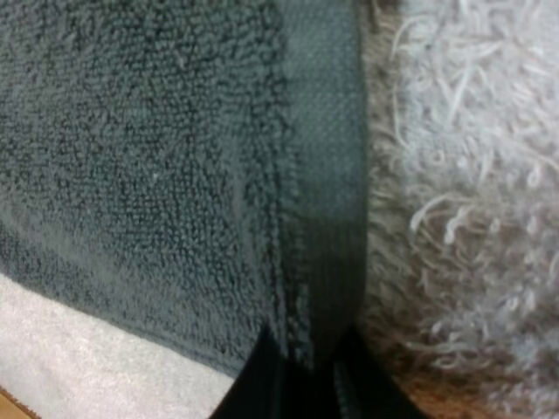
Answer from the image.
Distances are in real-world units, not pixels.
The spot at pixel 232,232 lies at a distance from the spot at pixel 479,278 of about 5 centimetres.
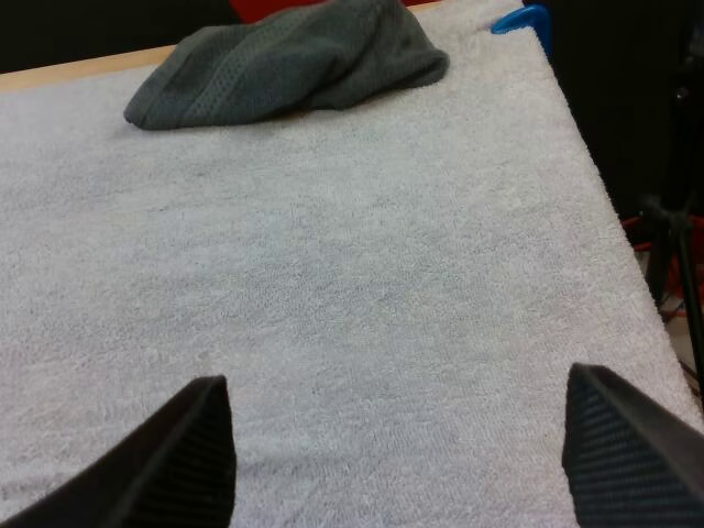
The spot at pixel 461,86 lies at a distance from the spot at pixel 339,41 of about 11 centimetres.
